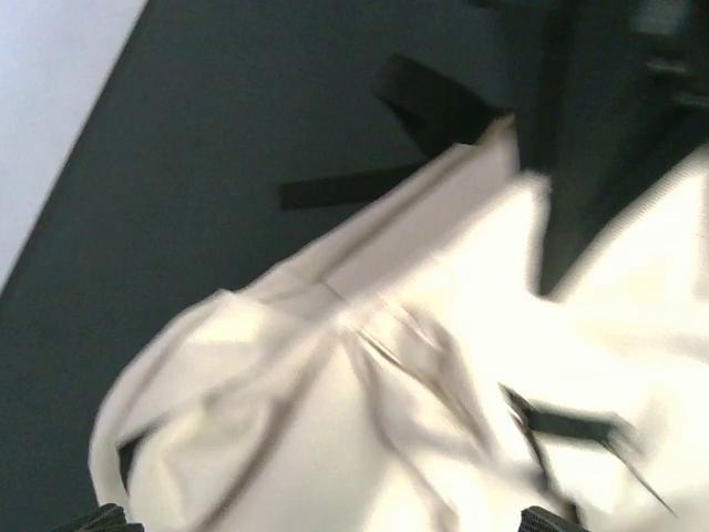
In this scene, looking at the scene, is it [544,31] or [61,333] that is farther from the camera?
[61,333]

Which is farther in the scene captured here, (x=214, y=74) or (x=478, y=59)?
(x=214, y=74)

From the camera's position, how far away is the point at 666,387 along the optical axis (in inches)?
6.67

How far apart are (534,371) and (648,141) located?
0.076 metres

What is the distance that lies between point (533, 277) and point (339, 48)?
1.317 ft

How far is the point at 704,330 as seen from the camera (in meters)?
0.165

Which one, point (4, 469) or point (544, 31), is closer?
point (544, 31)

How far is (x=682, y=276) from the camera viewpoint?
166mm

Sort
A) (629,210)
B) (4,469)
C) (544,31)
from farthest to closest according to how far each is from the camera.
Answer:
(4,469) → (629,210) → (544,31)

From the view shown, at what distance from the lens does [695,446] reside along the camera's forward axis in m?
0.170

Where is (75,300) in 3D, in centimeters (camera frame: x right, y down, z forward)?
(-27.9, 3.5, 46.2)

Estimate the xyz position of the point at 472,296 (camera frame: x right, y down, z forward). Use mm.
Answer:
(34, 9, 143)

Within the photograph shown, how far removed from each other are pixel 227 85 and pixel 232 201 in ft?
0.451

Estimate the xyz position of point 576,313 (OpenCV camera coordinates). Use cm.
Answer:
(7.5, 1.6, 16.9)

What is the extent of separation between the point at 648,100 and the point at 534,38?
3.6 cm

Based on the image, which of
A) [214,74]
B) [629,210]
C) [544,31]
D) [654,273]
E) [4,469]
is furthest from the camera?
[214,74]

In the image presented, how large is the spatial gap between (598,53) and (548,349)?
0.093 metres

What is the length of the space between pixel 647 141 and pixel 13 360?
547 millimetres

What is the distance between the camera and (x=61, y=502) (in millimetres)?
401

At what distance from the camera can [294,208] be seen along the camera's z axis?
0.436m

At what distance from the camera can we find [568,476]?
16.8 centimetres

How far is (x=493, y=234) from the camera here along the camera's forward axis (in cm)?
14.3

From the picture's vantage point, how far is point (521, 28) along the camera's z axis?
11.8 centimetres
